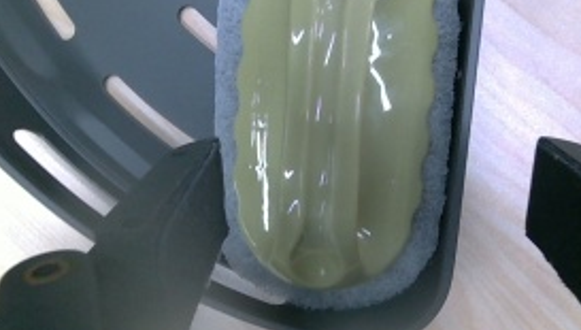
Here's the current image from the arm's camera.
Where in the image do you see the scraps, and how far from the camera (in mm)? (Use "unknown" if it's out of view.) unknown
What's the depth of the point at x=484, y=109 in this frame? Answer in mm. A rough figure will do. Leave out the unit. 169
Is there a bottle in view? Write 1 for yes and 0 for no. 0
How far from the camera would you say the point at x=47, y=58 is? Answer in mm. A rough figure will do. Leave out the unit. 188
Check: the tray seen at x=45, y=13 nearer than 77 mm to camera? Write 1 for yes and 0 for no. (Use "unknown" if it's out of view.) 0
The scrubber seen at x=339, y=88: less than 82 mm from camera? Write 1 for yes and 0 for no. (Use "unknown" if it's out of view.) 0
